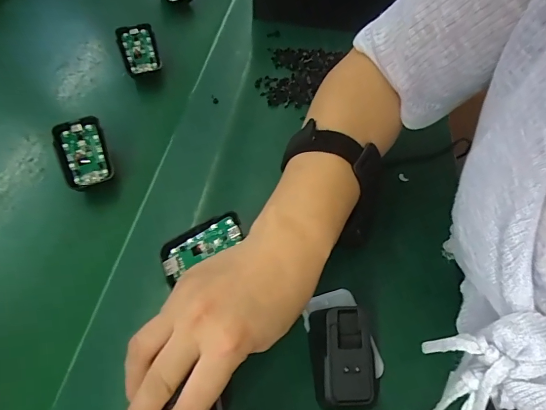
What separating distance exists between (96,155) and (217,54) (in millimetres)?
218

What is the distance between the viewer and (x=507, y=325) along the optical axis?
0.568ft

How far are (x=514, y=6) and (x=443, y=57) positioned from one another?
1.96 inches

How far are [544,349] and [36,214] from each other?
396mm

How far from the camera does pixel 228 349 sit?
19.7 centimetres

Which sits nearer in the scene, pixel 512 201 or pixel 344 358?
pixel 512 201

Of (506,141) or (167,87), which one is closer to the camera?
(506,141)

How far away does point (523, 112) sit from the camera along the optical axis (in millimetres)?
190

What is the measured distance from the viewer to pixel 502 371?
6.71 inches

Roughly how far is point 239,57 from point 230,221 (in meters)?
0.289

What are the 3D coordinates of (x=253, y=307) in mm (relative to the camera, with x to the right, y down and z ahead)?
(-11, 56, 211)

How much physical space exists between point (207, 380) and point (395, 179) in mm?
275

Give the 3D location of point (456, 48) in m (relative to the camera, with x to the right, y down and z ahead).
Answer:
(0.120, -0.103, 0.249)

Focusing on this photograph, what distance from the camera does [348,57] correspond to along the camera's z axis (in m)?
0.327

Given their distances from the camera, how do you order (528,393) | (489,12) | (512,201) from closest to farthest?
(528,393) < (512,201) < (489,12)

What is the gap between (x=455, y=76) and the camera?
26.8 cm

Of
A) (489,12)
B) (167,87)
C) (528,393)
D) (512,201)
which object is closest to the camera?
(528,393)

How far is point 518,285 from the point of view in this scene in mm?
180

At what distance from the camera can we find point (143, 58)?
445 millimetres

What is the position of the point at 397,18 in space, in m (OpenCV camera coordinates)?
(0.091, -0.137, 0.279)

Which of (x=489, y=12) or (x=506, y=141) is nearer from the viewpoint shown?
(x=506, y=141)

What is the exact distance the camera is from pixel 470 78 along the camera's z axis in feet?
0.878

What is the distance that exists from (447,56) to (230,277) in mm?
204
